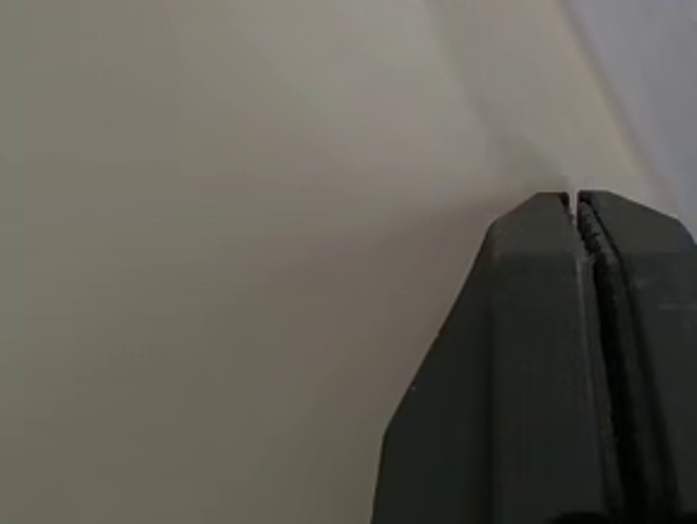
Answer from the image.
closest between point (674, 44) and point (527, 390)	point (527, 390)
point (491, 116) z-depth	10cm
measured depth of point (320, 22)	10cm
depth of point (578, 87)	11cm
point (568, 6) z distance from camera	11cm
